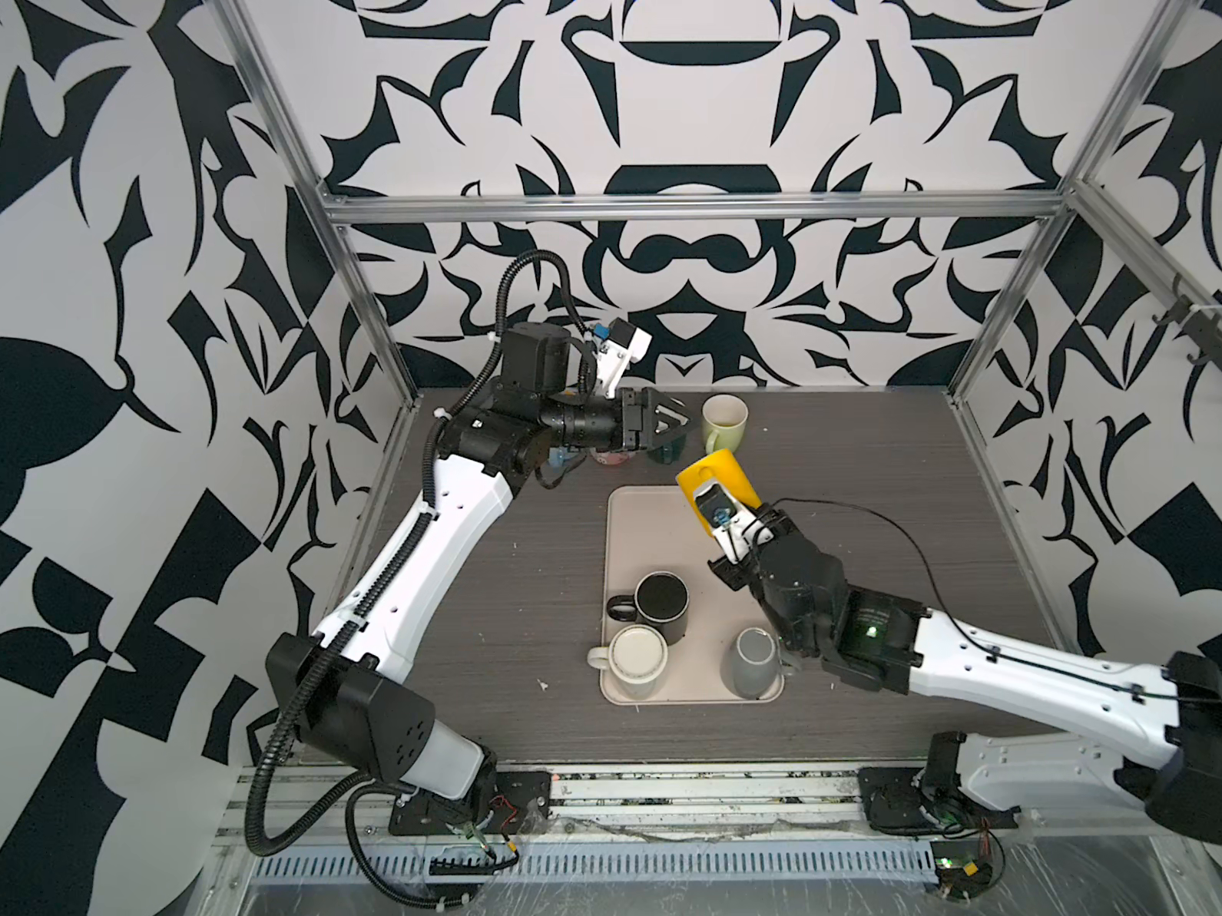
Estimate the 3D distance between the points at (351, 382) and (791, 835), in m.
1.015
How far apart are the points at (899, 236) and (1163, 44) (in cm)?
38.5
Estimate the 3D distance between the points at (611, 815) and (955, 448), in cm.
92.4
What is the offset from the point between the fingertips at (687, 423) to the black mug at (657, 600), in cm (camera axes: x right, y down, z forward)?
-3.7, 24.8, 15.9
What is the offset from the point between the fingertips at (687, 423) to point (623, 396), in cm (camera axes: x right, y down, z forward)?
-7.1, -2.4, -8.2
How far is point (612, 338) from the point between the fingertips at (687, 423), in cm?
13.2
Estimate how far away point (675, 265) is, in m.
1.061
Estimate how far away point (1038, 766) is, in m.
0.559
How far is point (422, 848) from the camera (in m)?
0.723
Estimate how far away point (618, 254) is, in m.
1.044
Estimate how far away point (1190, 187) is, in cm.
73.9
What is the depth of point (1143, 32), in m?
0.780
